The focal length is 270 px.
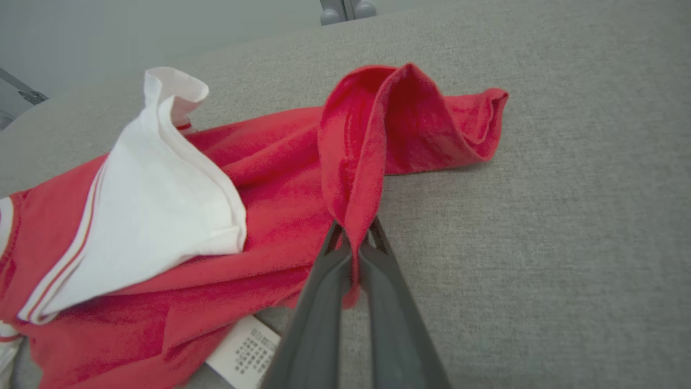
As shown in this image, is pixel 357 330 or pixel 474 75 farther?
pixel 474 75

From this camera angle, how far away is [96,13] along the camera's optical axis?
54.3 cm

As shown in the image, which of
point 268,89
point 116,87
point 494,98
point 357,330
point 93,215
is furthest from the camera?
point 116,87

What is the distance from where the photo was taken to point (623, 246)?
109 millimetres

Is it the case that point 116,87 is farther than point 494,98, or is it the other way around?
point 116,87

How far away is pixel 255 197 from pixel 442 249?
0.104 m

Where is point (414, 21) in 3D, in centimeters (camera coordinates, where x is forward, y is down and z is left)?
(22.5, -14.7, -6.0)

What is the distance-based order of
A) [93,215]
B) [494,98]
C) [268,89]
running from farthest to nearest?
1. [268,89]
2. [93,215]
3. [494,98]

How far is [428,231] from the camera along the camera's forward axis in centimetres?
13.1

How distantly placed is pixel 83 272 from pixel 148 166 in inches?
2.84

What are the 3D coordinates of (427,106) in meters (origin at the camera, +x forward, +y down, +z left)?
(0.117, -0.038, -0.037)

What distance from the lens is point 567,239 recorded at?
0.380ft

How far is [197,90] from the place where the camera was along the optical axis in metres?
0.149

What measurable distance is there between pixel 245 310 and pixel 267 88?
0.171 m

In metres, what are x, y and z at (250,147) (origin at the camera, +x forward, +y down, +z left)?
(0.157, -0.027, 0.056)

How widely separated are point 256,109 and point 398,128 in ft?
0.415

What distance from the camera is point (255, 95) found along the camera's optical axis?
21.7 centimetres

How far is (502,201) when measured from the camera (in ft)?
0.426

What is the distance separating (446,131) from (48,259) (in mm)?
250

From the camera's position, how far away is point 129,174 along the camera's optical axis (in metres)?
0.155

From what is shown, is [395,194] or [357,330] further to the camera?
[395,194]

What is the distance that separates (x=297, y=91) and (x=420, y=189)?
0.417 feet

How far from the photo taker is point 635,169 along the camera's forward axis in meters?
0.122
